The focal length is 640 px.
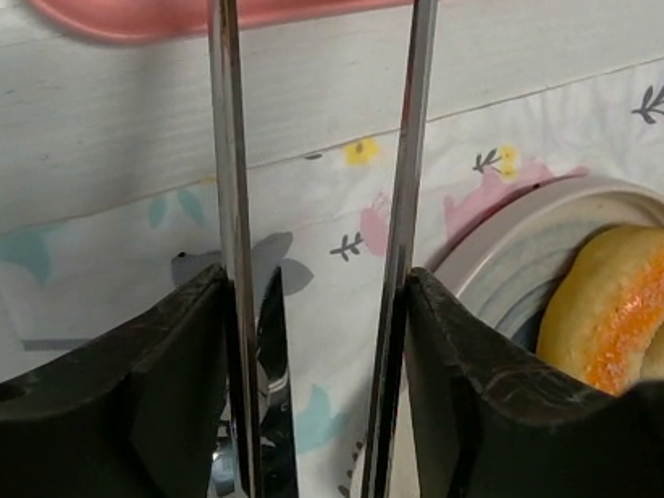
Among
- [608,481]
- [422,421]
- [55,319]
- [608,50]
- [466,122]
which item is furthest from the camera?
[608,50]

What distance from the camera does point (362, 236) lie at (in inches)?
9.11

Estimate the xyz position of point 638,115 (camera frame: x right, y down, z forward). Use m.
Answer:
(0.138, -0.060, 0.279)

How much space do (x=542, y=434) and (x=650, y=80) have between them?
27.5 cm

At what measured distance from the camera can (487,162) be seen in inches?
9.71

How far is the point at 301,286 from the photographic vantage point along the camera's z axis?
0.227 m

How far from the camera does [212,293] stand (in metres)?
0.128

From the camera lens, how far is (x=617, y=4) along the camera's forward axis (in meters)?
0.254

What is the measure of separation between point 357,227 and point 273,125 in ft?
0.163

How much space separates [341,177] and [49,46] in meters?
0.100

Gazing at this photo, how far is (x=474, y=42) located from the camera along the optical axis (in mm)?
229

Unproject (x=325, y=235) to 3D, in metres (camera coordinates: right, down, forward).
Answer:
(-0.002, -0.005, 0.224)

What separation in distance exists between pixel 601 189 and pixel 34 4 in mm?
208

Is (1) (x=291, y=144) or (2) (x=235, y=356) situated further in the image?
(1) (x=291, y=144)

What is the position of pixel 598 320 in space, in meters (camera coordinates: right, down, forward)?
(0.106, 0.028, 0.252)

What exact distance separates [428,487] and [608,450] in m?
0.071

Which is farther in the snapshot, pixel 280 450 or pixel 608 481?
pixel 280 450

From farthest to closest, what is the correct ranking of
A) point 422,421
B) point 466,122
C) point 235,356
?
point 466,122 > point 235,356 > point 422,421

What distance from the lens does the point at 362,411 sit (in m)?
0.254

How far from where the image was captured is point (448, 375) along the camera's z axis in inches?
3.42

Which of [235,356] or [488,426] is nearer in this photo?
[488,426]

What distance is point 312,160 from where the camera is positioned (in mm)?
213

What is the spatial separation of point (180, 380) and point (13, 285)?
104mm
